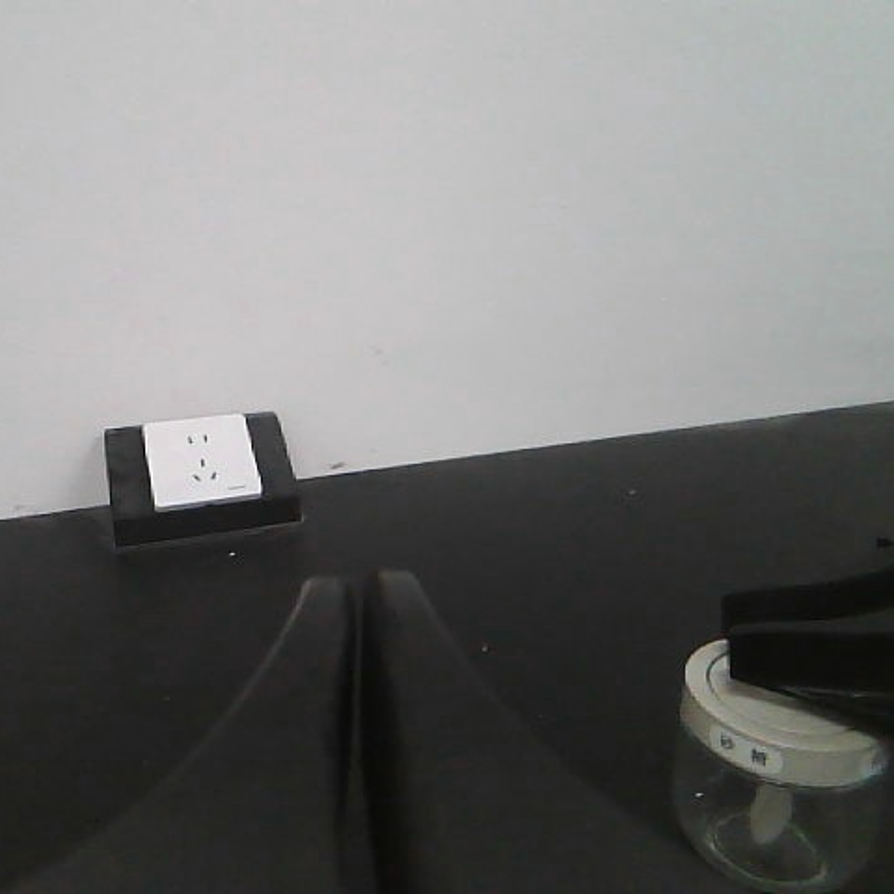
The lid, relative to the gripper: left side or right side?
Right

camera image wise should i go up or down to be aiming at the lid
Down

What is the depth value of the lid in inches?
~14.2 inches

